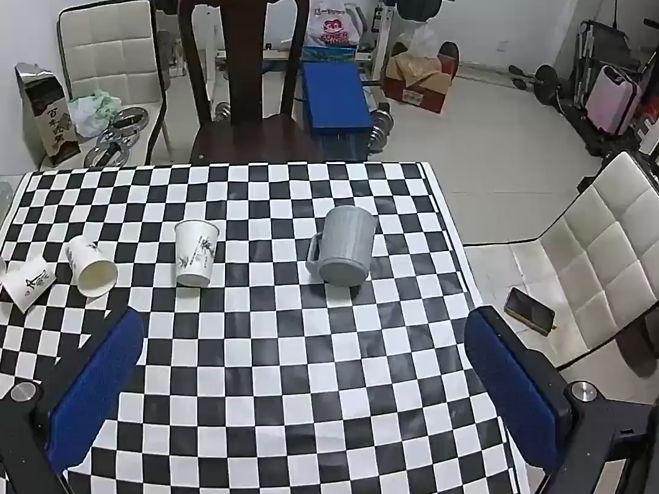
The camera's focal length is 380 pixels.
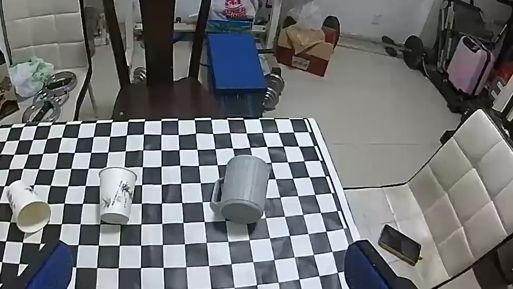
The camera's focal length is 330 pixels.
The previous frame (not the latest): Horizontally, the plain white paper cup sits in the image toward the left.
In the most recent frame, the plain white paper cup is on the left.
